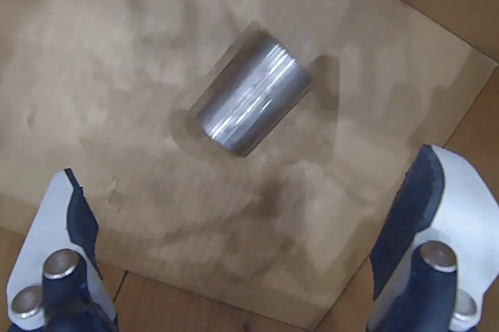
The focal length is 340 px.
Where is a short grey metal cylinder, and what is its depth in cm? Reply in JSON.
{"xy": [252, 97], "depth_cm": 17.1}
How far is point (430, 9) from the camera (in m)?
0.18
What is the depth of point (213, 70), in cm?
19.4
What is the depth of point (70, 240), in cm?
9.6
